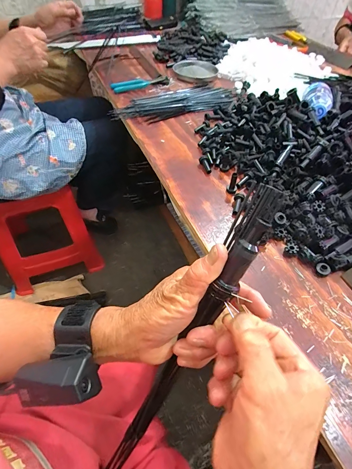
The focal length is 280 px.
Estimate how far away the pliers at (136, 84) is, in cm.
76.4
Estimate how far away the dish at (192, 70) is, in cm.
85.2
